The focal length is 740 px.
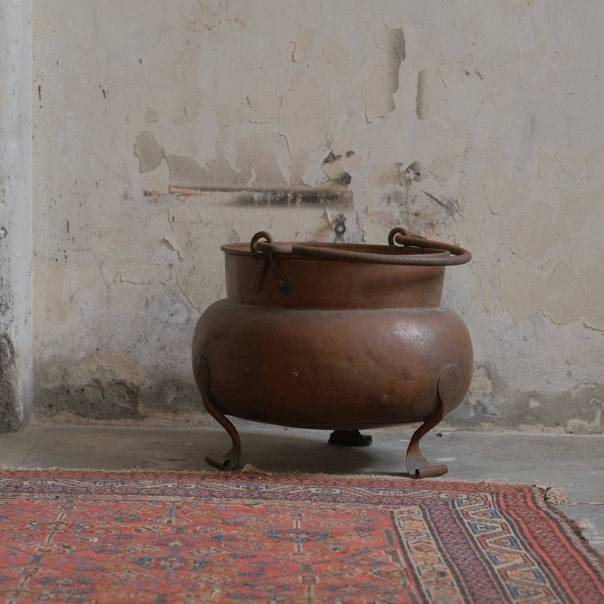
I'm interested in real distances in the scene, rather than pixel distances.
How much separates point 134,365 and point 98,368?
17 cm

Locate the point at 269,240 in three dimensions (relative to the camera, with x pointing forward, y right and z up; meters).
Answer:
(2.70, -0.12, 0.22)

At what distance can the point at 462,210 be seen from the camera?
3441 millimetres

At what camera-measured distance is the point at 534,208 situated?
3.43 meters

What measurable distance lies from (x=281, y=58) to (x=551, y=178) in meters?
1.37

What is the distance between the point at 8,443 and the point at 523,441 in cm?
227

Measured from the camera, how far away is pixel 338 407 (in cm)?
256

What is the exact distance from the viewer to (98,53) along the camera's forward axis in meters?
3.36

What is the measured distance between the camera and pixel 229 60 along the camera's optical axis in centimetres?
337

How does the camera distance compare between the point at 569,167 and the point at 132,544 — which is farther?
the point at 569,167

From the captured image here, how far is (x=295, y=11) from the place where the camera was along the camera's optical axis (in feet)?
11.0

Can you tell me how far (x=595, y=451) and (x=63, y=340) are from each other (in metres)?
2.46

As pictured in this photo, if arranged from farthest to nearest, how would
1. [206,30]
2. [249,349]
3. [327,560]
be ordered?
[206,30] > [249,349] > [327,560]

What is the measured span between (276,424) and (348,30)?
183 cm

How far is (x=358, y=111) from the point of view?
3.40 metres

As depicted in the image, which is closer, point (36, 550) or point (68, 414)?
point (36, 550)

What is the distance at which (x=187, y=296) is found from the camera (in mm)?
3465

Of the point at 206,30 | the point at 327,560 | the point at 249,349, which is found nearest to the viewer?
the point at 327,560

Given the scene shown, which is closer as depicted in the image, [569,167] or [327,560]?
[327,560]

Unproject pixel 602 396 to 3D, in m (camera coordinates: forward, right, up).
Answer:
(3.49, 1.43, -0.45)

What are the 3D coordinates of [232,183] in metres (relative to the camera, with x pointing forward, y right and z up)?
(3.42, -0.32, 0.55)

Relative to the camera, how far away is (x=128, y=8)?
3342mm

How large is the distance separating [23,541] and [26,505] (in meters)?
0.29
